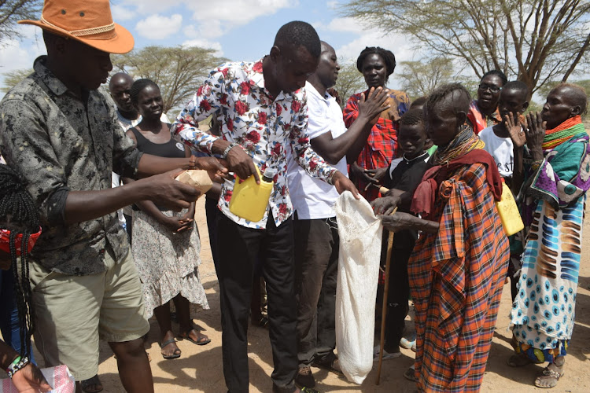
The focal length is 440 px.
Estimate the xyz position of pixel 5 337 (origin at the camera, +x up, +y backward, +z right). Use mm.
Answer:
(-784, -2424, -1609)

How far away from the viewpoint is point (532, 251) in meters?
3.08

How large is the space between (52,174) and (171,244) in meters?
1.91

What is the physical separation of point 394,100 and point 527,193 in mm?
1375

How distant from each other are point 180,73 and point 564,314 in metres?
24.3

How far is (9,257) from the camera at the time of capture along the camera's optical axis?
180 centimetres

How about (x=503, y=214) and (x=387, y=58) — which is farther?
(x=387, y=58)

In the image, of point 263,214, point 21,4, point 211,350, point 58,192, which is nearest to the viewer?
point 58,192

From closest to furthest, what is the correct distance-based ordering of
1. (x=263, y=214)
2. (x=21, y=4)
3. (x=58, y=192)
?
1. (x=58, y=192)
2. (x=263, y=214)
3. (x=21, y=4)

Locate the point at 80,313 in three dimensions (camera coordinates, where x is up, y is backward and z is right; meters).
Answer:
(-0.52, -1.93, -0.95)

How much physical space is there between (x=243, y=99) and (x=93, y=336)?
1364 millimetres

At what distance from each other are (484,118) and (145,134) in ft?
10.3

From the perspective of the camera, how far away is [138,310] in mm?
2217

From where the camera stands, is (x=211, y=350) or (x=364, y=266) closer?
(x=364, y=266)

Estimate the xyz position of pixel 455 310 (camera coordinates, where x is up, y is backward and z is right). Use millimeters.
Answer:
(-620, -2383, 873)

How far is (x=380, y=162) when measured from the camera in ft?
12.1

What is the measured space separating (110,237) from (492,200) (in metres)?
1.95

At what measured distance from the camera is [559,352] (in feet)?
9.89

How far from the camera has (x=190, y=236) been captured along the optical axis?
3.62m

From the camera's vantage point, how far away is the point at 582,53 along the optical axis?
11.5m

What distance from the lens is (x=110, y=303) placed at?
6.99 ft

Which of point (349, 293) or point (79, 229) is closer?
point (79, 229)

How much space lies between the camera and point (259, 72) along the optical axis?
7.72 ft
